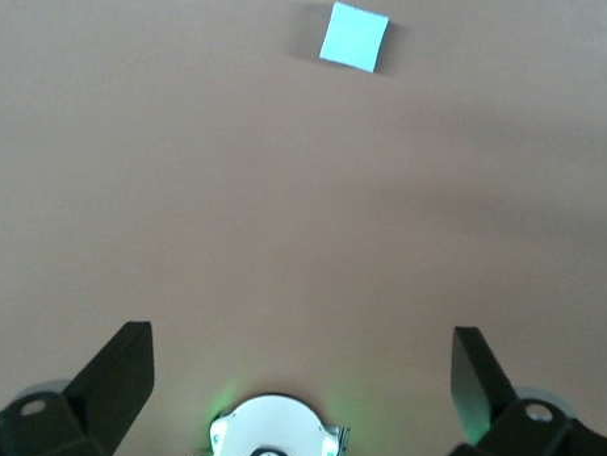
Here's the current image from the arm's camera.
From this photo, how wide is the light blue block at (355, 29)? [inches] 2.2 in, roughly.
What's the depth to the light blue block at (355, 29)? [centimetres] Roughly 53.2 cm from the viewpoint.
